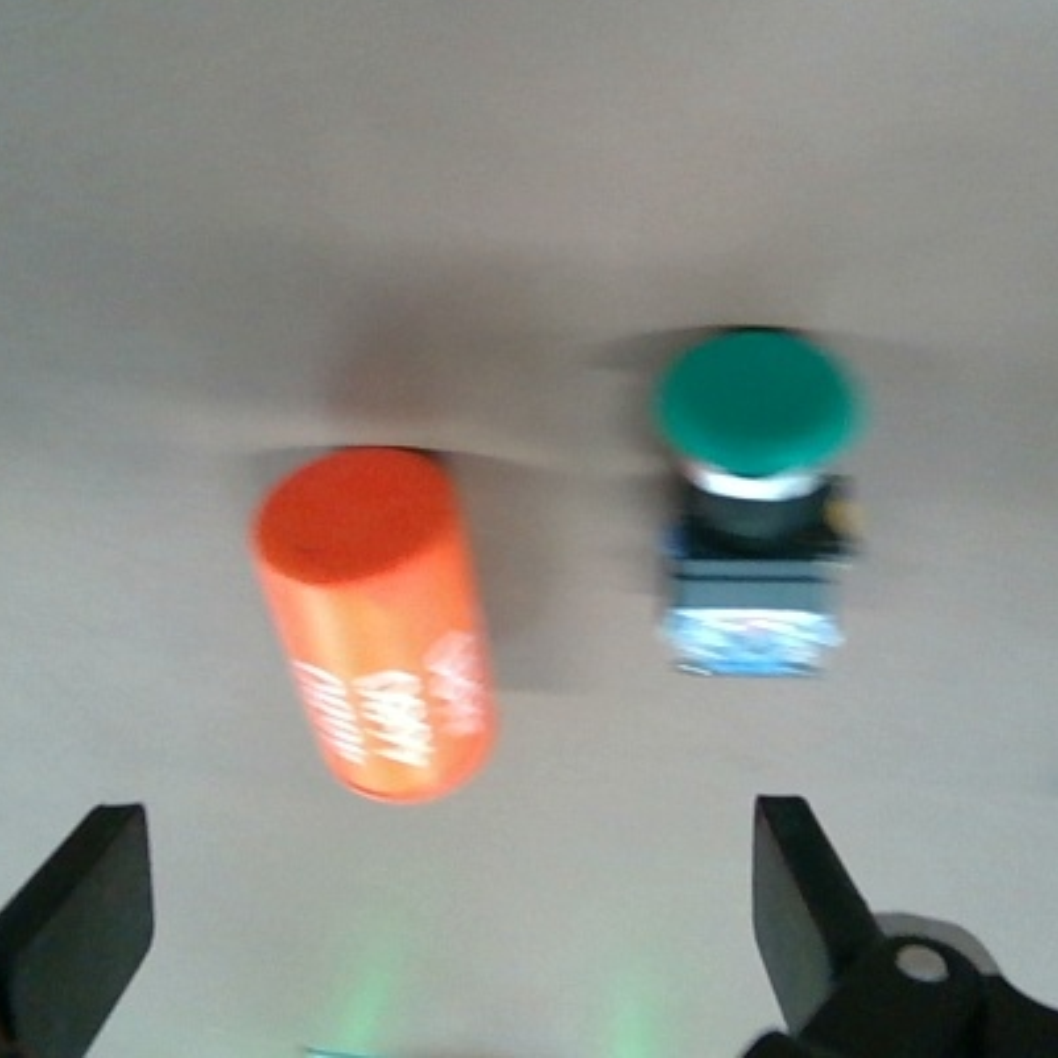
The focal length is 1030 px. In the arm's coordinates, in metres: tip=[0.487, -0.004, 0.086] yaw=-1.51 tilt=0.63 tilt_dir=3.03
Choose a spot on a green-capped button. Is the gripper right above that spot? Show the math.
Green-capped button: at (753, 492)
Where the gripper would land: (524, 442)
Error right in the image ≈ 0.047 m
Error up in the image ≈ 0.018 m (measured in the arm's xy plane; from this camera angle, the point appears below the landing spot)
Image right, in the arm's axes = (cos(yaw), sin(yaw)) = (cos(-1.51), sin(-1.51)) = (0.061, -0.998)
Image up, in the arm's axes = (-sin(yaw), cos(yaw)) = (0.998, 0.061)
Move = error right × image right + error up × image up = 0.047 × (0.061, -0.998) + 0.018 × (0.998, 0.061) = (0.021, -0.046) m
Goal = tip + move = (0.487, -0.004) + (0.021, -0.046) = (0.508, -0.050) m
Distance to move = √(0.021² + (-0.046)²) = 0.051 m
Lined up (within 0.02 m)? 0.051 ≥ 0.02, so no
